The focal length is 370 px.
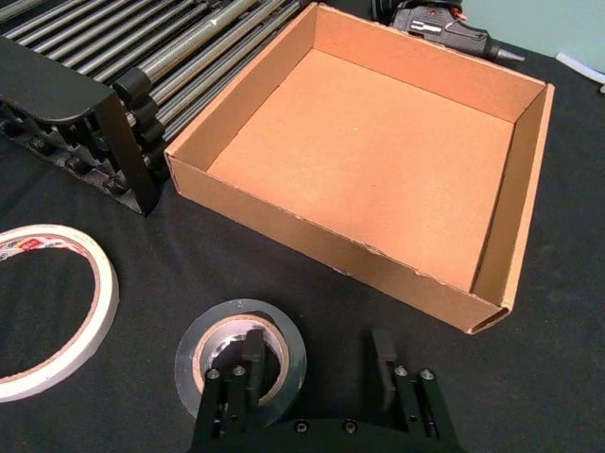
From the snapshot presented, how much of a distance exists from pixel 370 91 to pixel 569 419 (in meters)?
0.261

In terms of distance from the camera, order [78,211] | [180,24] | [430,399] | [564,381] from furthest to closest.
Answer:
[180,24] → [78,211] → [564,381] → [430,399]

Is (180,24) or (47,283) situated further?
(180,24)

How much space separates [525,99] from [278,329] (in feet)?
0.854

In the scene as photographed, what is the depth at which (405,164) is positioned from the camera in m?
0.272

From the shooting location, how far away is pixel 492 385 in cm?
19.4

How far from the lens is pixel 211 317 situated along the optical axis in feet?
0.598

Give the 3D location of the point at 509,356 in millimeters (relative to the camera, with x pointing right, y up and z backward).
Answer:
(113, -68, -203)

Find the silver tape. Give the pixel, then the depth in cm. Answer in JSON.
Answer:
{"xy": [285, 339], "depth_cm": 18.1}

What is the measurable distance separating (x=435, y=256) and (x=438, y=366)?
0.068m

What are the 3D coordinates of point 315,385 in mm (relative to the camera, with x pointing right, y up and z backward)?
(5, -78, -188)

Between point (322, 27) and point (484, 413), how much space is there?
311mm

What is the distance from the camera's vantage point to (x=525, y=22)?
350 millimetres

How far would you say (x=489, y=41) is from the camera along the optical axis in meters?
0.329

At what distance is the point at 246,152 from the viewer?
267 millimetres

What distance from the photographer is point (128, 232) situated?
0.227m

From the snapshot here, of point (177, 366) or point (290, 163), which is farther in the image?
point (290, 163)

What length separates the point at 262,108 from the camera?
0.293 m
